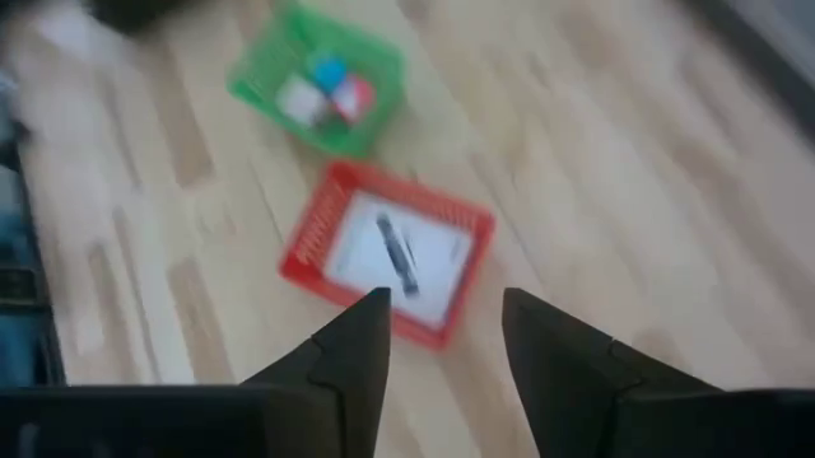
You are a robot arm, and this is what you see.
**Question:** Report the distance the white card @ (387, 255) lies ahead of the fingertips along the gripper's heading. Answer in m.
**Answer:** About 0.245 m.

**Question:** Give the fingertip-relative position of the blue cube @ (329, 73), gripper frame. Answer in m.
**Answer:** Left: 0.090 m, up: 0.059 m and forward: 0.340 m.

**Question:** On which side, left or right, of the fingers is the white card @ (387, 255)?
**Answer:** Left.

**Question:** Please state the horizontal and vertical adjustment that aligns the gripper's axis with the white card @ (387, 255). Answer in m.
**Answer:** Left: 0.030 m and down: 0.095 m.

